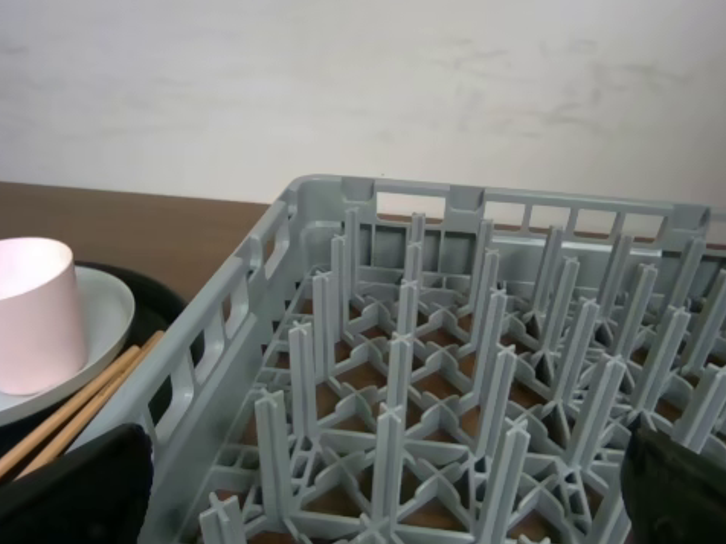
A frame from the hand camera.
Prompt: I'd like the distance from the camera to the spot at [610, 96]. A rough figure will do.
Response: Roughly 52 cm.

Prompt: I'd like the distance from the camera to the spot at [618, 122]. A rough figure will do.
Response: Roughly 53 cm.

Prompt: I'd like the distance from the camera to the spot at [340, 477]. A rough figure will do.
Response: Roughly 26 cm.

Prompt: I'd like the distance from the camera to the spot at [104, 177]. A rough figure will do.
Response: Roughly 67 cm.

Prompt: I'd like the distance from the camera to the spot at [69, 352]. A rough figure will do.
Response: Roughly 33 cm.

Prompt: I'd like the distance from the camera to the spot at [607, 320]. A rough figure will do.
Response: Roughly 40 cm.

